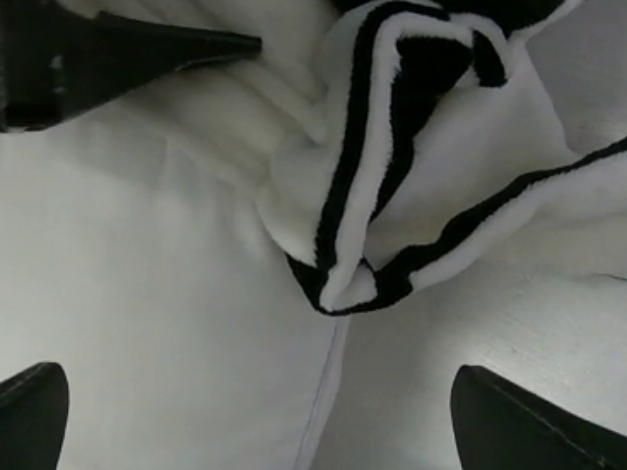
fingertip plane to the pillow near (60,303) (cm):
6.4
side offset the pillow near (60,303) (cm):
left 6.4
